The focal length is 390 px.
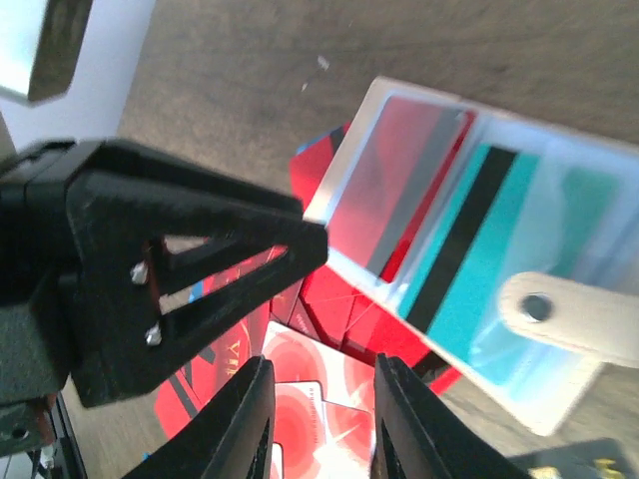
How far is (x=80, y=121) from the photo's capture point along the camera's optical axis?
0.562 metres

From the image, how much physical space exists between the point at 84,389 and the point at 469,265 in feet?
0.469

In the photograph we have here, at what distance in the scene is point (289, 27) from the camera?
294 millimetres

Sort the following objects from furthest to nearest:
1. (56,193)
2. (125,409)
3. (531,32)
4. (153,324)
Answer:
(125,409) > (531,32) > (153,324) > (56,193)

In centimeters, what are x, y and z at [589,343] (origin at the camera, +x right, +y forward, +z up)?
(8.4, 11.9, -3.2)

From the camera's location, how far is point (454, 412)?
0.165 m

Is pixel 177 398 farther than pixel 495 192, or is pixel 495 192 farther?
pixel 177 398

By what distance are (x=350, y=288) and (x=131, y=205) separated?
0.134 meters

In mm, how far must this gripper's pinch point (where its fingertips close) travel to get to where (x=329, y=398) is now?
115

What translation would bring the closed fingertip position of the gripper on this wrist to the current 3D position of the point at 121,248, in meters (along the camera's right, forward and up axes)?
(-0.052, 0.005, 0.032)

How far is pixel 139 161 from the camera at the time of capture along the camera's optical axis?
0.455 feet

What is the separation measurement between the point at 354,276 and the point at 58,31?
0.150 m

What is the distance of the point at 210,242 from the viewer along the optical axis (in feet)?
0.557

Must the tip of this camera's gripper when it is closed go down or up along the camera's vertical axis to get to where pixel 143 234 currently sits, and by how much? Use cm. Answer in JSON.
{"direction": "up", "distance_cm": 3.6}

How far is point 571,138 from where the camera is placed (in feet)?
0.484

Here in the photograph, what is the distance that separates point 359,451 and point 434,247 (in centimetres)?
10.3

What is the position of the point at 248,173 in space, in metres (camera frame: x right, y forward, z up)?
(-0.053, 0.300, 0.051)

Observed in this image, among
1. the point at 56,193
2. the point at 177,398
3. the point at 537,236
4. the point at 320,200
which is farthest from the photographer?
the point at 177,398

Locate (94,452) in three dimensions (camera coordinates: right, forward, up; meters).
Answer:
(-0.244, 0.421, -0.233)

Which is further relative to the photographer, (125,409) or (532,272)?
(125,409)

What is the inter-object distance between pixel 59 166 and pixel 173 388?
26.6cm

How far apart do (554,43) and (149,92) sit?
0.455 meters

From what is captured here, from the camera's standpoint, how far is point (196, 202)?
0.110 m

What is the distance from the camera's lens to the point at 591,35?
0.152 m

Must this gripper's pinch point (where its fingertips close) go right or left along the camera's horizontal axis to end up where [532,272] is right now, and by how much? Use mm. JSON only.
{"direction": "right", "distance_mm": 72}

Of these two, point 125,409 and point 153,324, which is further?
point 125,409

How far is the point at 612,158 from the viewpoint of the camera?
0.445 ft
